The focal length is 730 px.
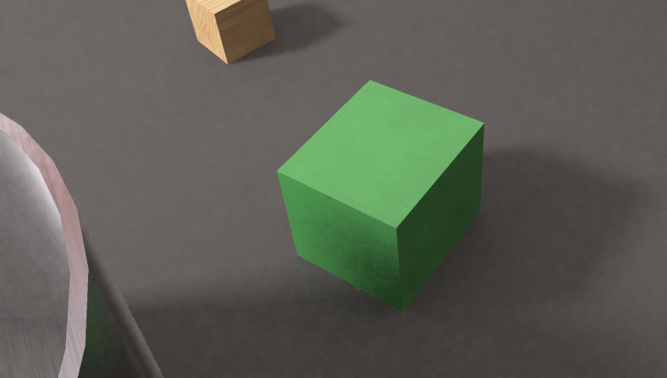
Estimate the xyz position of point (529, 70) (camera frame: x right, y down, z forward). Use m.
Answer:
(0.077, -0.047, 0.287)

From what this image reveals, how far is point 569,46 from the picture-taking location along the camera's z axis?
0.29 metres

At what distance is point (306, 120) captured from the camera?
0.926 ft

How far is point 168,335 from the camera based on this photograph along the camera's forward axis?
0.731 feet

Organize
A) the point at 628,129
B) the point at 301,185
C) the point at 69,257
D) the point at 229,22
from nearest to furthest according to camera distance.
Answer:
the point at 69,257, the point at 301,185, the point at 628,129, the point at 229,22

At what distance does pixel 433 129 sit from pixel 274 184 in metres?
0.07

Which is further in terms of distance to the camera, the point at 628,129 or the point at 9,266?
the point at 628,129

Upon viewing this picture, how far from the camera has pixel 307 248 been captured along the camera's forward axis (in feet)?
0.76

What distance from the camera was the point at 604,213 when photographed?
23.5cm

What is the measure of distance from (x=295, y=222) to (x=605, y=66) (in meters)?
0.14

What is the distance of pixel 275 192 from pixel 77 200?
74 mm

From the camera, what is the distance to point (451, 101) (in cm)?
28.0

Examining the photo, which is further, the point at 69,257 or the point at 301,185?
the point at 301,185

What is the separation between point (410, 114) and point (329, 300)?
62 mm

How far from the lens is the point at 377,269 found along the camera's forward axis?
21.1 centimetres

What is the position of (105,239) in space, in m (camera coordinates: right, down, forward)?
(-0.079, 0.017, 0.252)

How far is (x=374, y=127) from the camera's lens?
21.7 centimetres
